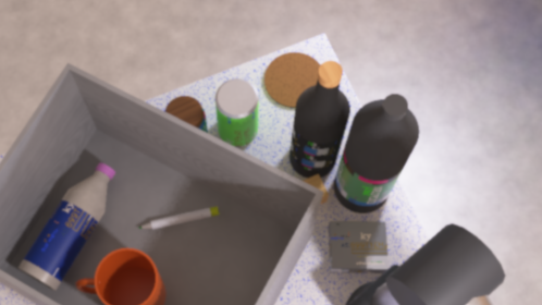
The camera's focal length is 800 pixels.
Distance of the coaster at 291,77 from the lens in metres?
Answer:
1.34 metres
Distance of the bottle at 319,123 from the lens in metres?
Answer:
1.10 metres
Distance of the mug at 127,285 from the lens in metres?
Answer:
1.21 metres
